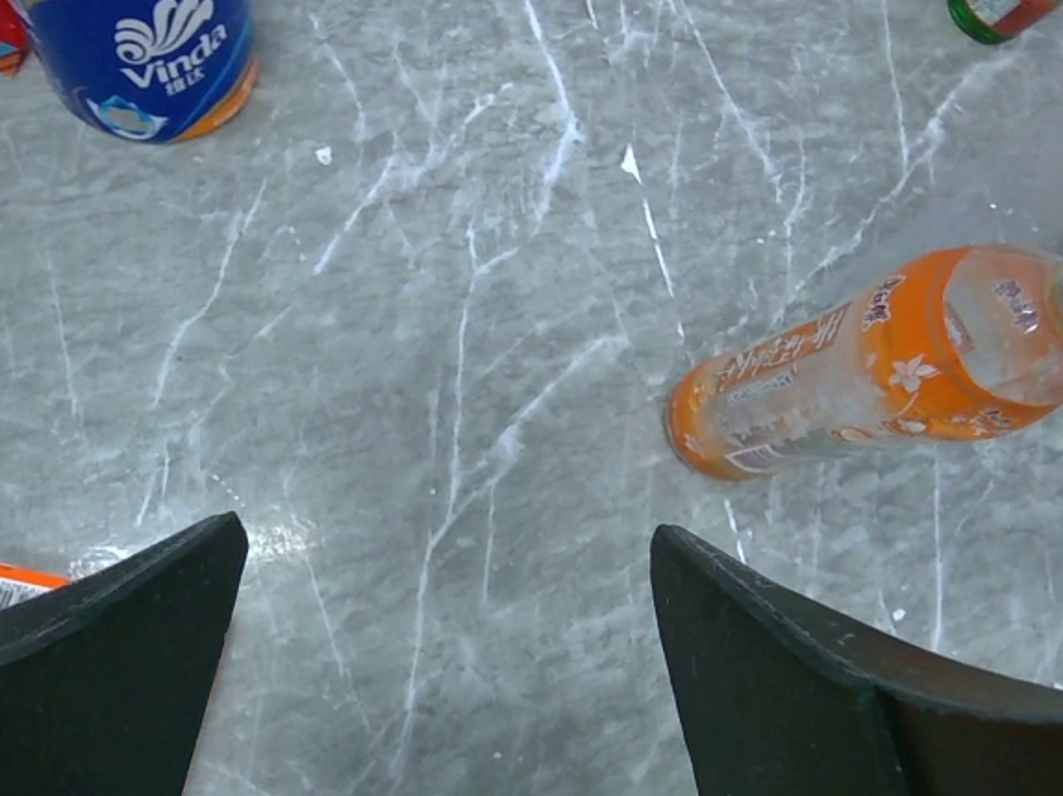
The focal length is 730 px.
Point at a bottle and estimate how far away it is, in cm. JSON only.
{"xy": [149, 69], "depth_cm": 31.9}
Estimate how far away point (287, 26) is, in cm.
40.0
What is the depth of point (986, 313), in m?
0.21
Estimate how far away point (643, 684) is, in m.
0.35
